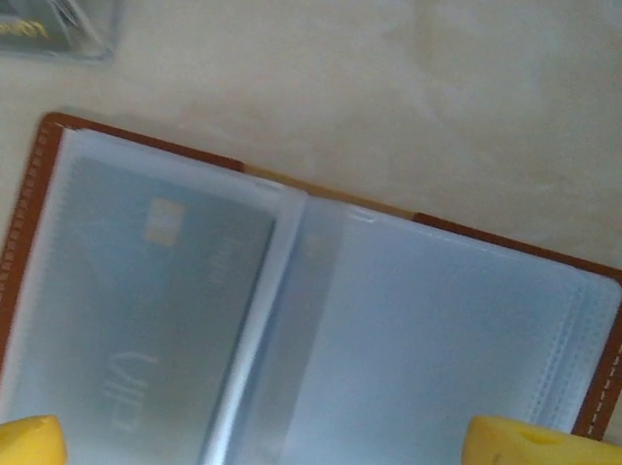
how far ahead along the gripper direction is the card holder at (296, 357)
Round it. 0.02 metres
